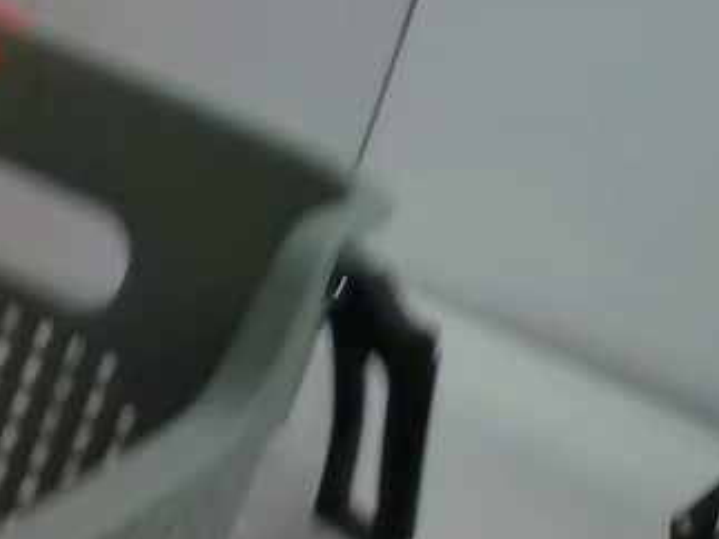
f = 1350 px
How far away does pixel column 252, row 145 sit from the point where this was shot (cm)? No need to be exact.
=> About 33 centimeters.
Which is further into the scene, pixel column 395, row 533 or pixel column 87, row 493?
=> Pixel column 395, row 533.
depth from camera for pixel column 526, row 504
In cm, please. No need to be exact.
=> About 67 centimeters.
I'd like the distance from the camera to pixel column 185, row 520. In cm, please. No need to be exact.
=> About 27 centimeters.
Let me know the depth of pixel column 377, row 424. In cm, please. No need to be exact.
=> About 68 centimeters.
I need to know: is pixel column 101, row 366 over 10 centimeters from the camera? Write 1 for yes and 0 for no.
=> 1
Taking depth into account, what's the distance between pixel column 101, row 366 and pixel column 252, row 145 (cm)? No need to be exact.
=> About 7 centimeters.
